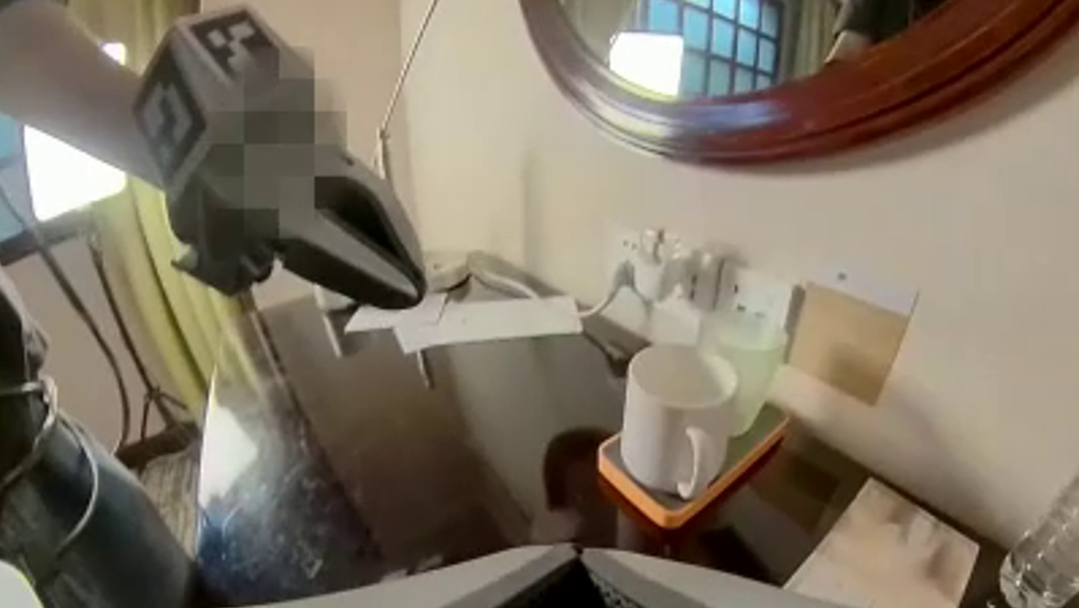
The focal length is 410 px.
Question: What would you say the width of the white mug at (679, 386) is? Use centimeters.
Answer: 7 cm

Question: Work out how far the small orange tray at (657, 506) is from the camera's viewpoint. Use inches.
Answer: 12 in

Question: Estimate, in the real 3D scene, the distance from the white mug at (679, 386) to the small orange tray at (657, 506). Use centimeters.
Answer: 10 cm

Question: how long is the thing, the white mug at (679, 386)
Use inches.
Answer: 5 in

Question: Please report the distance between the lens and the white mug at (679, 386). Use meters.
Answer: 0.34 m

